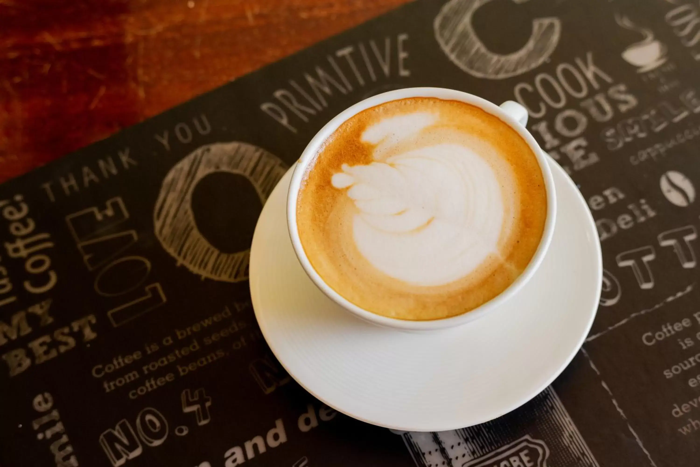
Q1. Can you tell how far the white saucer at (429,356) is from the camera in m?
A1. Roughly 0.293 metres.

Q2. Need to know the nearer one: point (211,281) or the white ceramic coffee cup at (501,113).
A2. The white ceramic coffee cup at (501,113).

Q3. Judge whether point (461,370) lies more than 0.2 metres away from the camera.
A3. Yes.

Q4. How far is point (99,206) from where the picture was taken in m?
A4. Roughly 0.354 metres.

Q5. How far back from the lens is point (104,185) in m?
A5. Roughly 0.358 metres.

